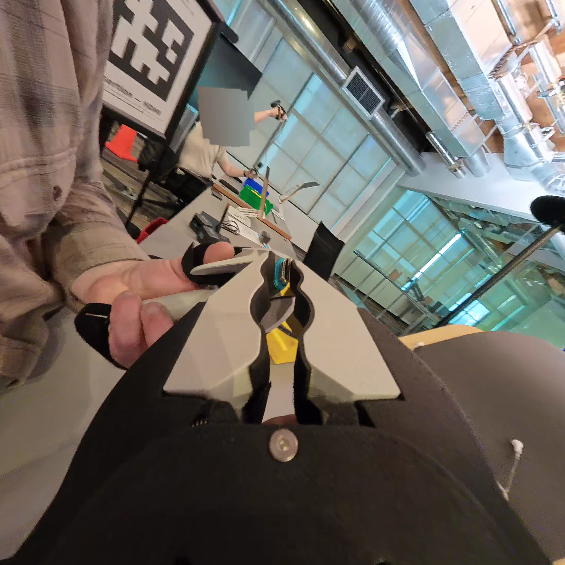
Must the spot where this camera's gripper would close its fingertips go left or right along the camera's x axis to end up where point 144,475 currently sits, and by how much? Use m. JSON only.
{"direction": "left", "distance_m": 0.027}

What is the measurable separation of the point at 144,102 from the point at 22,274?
52.8 centimetres

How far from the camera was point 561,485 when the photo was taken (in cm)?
29.8

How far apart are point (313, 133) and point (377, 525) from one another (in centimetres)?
562.3

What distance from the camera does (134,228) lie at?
76.53 inches

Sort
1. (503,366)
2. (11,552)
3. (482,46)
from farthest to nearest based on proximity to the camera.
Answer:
(482,46), (503,366), (11,552)

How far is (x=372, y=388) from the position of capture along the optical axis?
65 mm

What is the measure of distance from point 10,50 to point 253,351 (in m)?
0.226

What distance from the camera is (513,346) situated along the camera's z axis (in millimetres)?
486

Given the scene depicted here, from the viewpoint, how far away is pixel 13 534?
0.547 feet

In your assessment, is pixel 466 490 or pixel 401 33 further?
pixel 401 33

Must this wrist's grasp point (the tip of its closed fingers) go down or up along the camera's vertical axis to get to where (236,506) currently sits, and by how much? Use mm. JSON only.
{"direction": "down", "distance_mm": 54}

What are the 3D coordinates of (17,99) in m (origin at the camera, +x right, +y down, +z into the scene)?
(-0.168, -0.116, 0.150)

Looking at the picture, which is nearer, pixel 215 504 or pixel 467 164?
pixel 215 504

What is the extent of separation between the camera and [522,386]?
409 millimetres

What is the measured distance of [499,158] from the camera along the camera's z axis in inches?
130.34

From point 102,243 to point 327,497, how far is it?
347 millimetres

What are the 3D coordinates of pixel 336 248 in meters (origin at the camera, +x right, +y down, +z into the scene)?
(0.312, -0.197, 1.371)

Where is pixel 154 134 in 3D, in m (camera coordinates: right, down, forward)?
(-0.323, -0.372, 0.597)

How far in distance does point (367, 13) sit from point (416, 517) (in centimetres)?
370.4

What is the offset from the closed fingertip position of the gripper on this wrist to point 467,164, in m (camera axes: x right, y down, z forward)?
(2.657, -1.683, 3.254)

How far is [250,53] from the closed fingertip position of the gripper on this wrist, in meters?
5.207

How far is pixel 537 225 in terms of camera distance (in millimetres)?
2713

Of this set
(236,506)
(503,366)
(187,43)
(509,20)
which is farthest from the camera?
(509,20)

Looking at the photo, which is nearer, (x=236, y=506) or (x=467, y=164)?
(x=236, y=506)

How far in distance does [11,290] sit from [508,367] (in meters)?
0.709

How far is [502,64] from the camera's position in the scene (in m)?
2.115
